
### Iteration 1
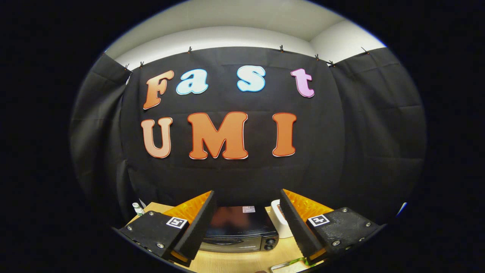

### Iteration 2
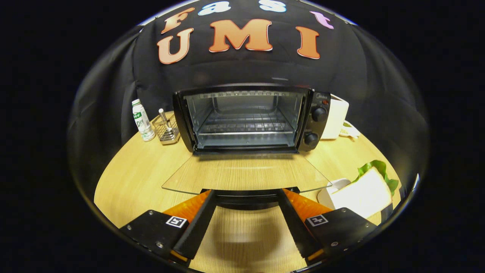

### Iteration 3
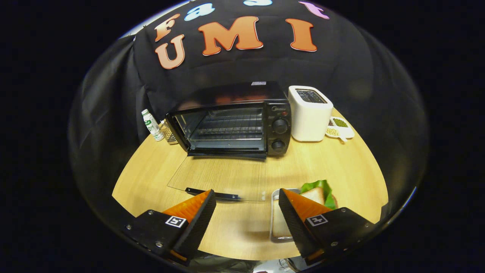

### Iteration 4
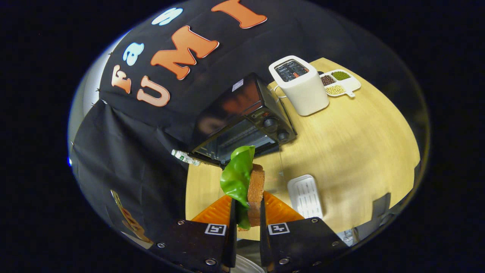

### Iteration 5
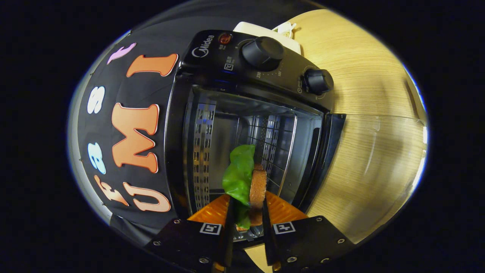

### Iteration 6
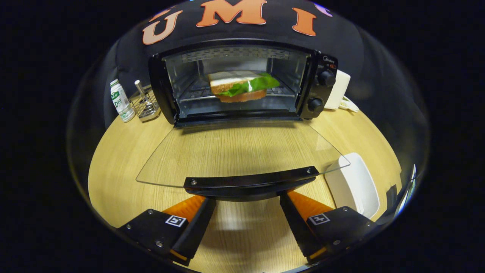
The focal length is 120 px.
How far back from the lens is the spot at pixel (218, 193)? Looks like 9.9 centimeters.
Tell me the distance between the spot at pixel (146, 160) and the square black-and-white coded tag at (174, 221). Somewhere around 20.5 centimeters.
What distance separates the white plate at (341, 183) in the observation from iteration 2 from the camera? I'd say 17.3 centimeters.
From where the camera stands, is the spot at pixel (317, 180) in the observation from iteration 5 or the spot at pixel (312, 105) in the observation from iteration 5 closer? The spot at pixel (312, 105) in the observation from iteration 5, it seems.
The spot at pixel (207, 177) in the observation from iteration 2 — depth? About 25.9 centimeters from the camera.
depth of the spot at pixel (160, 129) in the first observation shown I'd say 66.4 centimeters.
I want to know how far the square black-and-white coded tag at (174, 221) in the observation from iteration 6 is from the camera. Approximately 6.1 centimeters.
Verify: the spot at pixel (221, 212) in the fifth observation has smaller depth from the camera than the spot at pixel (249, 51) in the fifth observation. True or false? false
